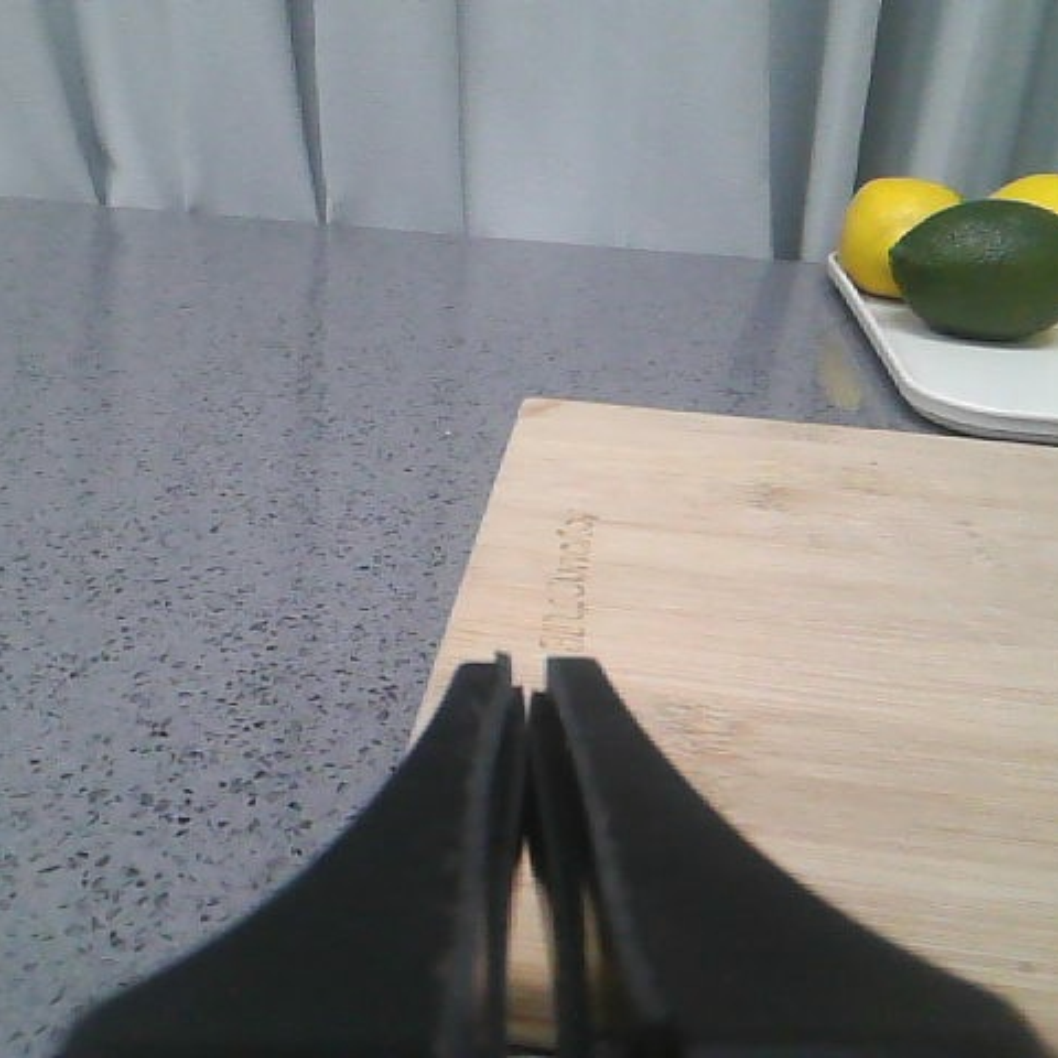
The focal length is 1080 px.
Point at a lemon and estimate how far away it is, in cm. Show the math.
Position in the image: (889, 208)
Endpoints: (854, 282), (919, 179)
Size in the image = √((919 − 854)² + (282 − 179)²) = 122 px
Actual size ≈ 6.0 cm
Distance = focal length × actual size / size in the image = 1080 × 6.0 / 122 = 53.1 cm
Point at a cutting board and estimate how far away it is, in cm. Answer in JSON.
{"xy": [933, 660], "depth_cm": 24.5}
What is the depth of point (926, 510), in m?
0.315
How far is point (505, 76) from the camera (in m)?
0.633
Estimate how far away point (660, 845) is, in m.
0.080
